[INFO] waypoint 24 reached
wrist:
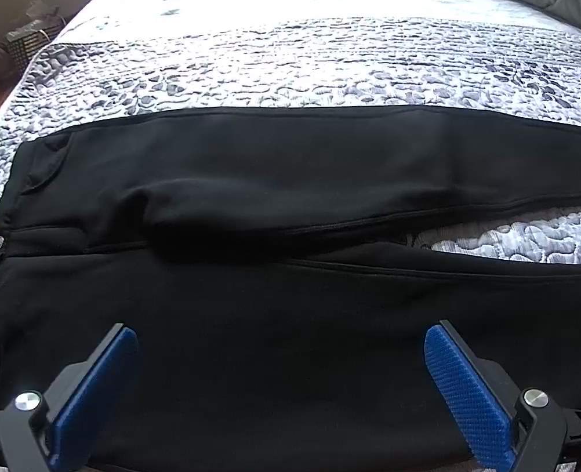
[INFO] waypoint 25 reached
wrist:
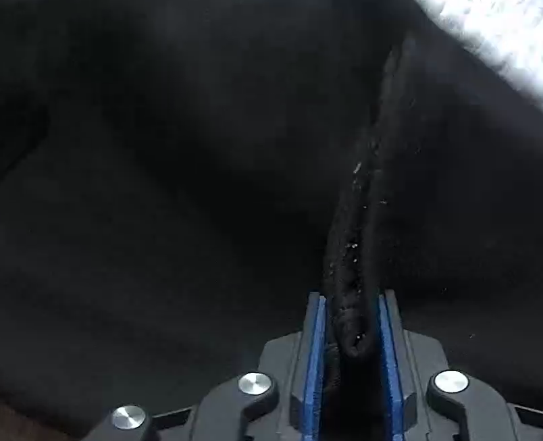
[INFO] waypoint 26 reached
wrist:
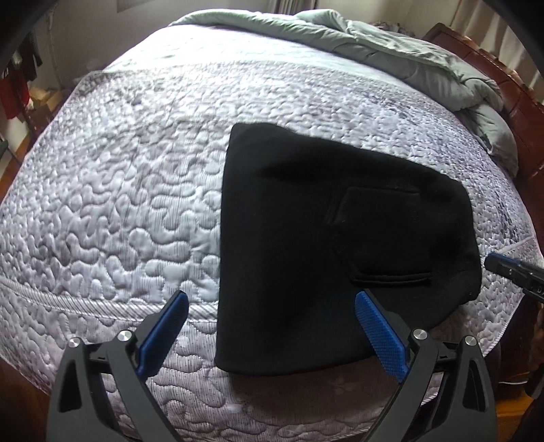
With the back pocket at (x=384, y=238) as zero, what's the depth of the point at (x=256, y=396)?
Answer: Approximately -0.030 m.
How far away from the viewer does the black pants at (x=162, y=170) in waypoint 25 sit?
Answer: It's 0.130 m away.
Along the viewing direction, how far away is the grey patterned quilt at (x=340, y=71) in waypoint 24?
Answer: Its depth is about 0.452 m.
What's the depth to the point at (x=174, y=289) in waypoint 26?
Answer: Approximately 0.162 m.
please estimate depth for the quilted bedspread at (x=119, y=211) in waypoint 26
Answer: 0.176 m, roughly.
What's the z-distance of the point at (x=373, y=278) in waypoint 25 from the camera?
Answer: Somewhere near 0.121 m.
